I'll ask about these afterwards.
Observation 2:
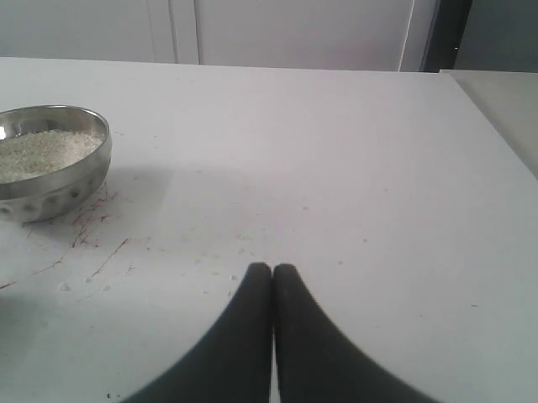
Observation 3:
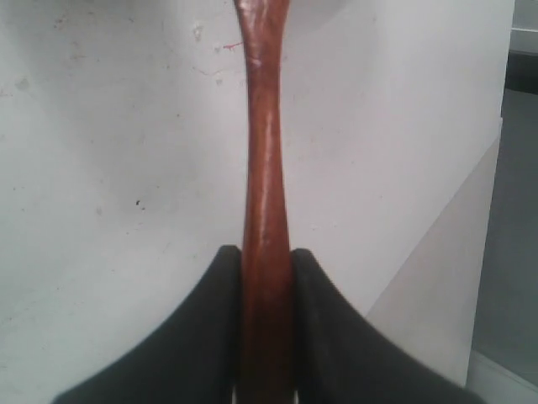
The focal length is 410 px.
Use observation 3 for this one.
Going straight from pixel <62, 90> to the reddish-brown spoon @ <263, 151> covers 14cm.
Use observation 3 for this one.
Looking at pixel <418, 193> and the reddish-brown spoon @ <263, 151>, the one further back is pixel <418, 193>.
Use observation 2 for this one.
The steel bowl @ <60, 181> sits 35cm from the camera.
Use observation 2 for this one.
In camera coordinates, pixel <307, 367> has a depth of 7cm.
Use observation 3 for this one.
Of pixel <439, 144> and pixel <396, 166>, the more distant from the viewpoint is pixel <439, 144>.
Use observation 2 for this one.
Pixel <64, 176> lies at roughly 35cm from the camera.
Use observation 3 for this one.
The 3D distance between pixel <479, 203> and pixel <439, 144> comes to 26cm.
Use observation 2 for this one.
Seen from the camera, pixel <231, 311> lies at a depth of 9cm.
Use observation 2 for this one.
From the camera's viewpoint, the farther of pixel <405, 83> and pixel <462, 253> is pixel <405, 83>.
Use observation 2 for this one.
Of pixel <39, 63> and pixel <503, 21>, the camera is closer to pixel <39, 63>.
